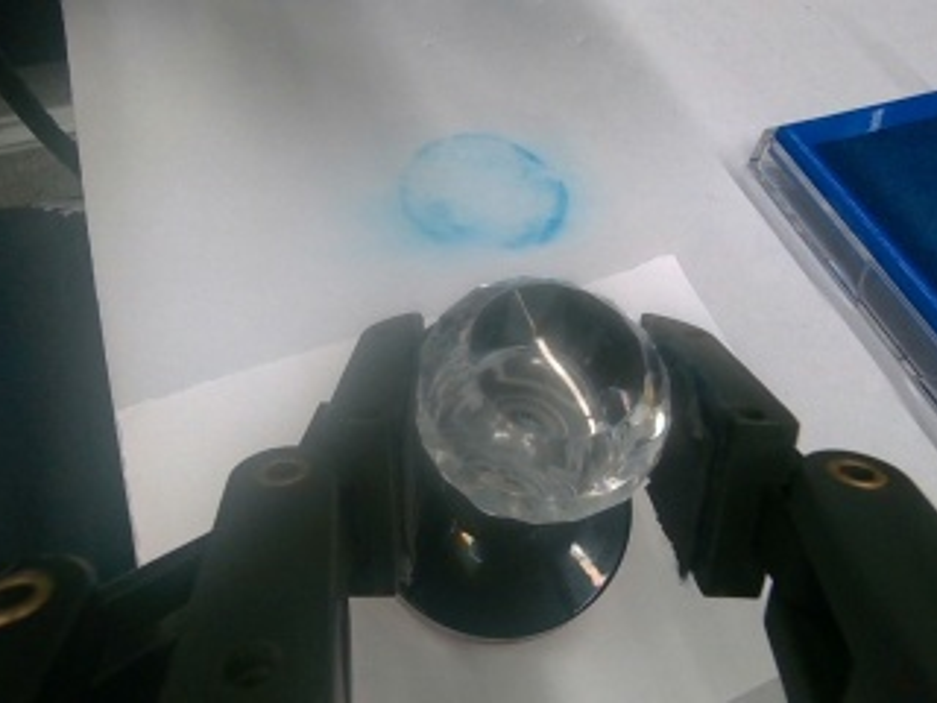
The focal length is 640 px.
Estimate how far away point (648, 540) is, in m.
0.138
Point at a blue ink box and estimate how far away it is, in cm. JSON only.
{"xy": [935, 194], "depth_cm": 17.9}
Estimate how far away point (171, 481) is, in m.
0.137
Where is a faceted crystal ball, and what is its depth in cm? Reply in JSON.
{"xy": [543, 388], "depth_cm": 7.1}
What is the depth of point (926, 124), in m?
0.194
